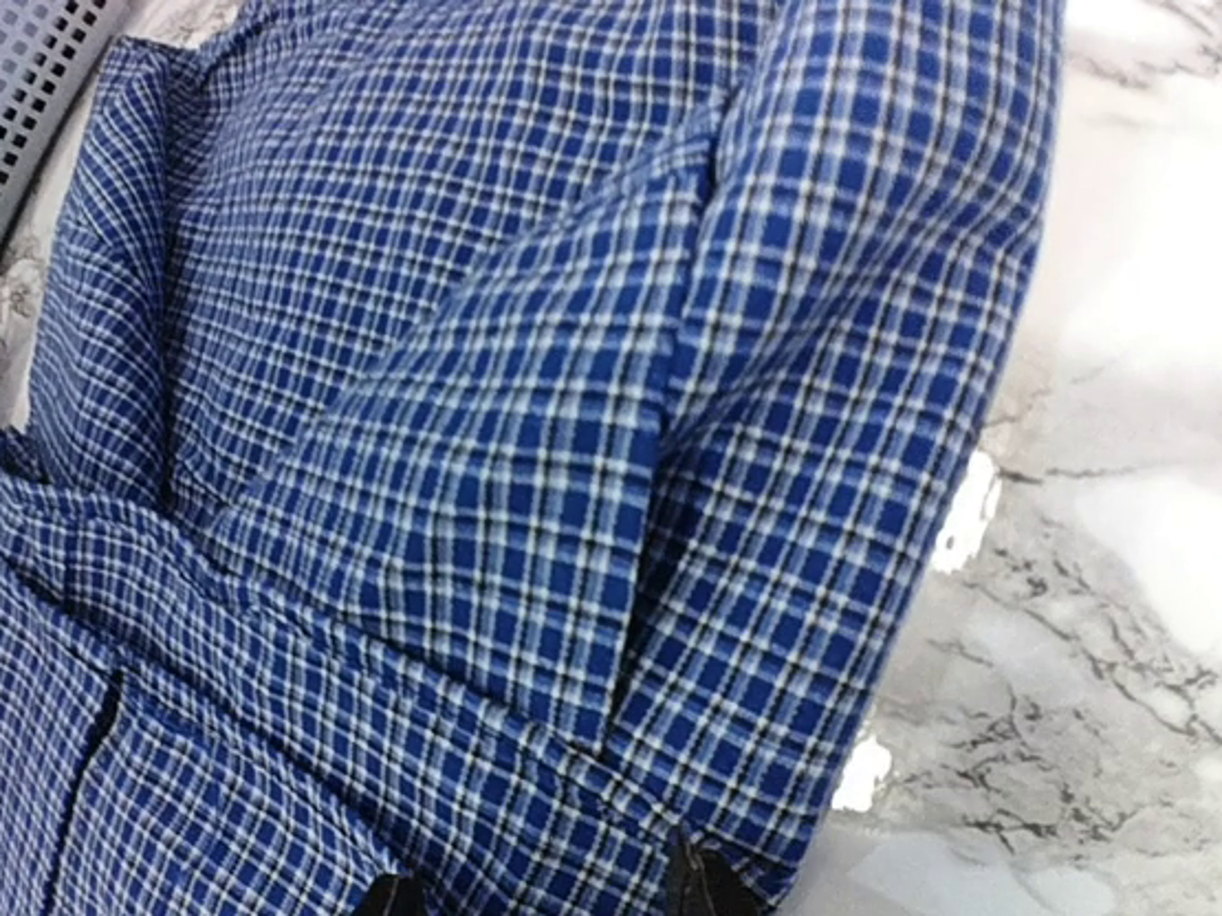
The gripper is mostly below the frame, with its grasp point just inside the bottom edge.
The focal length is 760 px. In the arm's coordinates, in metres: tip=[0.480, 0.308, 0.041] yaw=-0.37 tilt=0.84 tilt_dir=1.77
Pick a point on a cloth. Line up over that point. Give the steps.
Cloth: pixel (520, 362)
Spot straight below the gripper: (562, 890)
Offset right in the image ~ 0.002 m
Offset up in the image ~ 0.076 m
Image right, in the arm's axes = (cos(yaw), sin(yaw)) = (cos(-0.37), sin(-0.37)) = (0.932, -0.362)
Image up, in the arm's axes = (-sin(yaw), cos(yaw)) = (0.362, 0.932)
Move = offset right * image right + offset up * image up = 0.002 * (0.932, -0.362) + 0.076 * (0.362, 0.932) = (0.029, 0.070) m
Goal = tip + move = (0.480, 0.308) + (0.029, 0.070) = (0.509, 0.378) m
Distance to move = sqrt(0.029**2 + 0.070**2) = 0.076 m
Lined up to begin with (within 0.02 m)? 0.076 >= 0.02, so no
